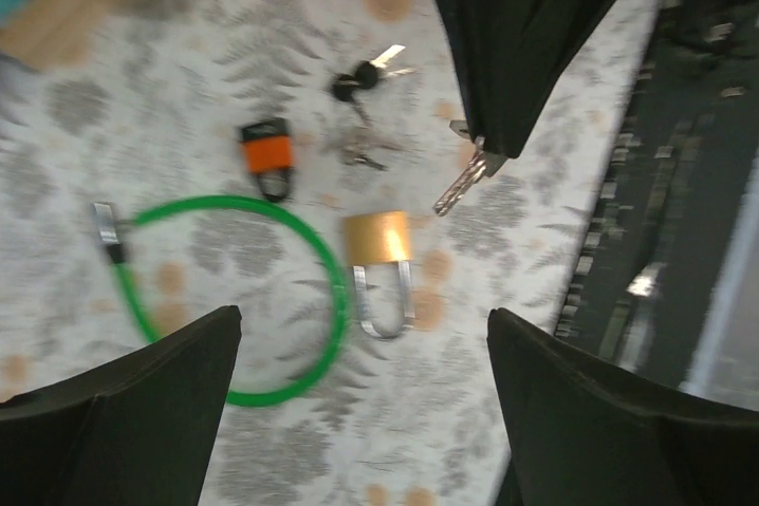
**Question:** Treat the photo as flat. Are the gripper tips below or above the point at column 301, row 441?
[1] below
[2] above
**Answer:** 2

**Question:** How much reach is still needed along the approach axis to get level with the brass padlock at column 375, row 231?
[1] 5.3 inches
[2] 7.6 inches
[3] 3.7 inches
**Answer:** 2

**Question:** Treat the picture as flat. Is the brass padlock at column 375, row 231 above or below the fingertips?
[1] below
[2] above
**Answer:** 2

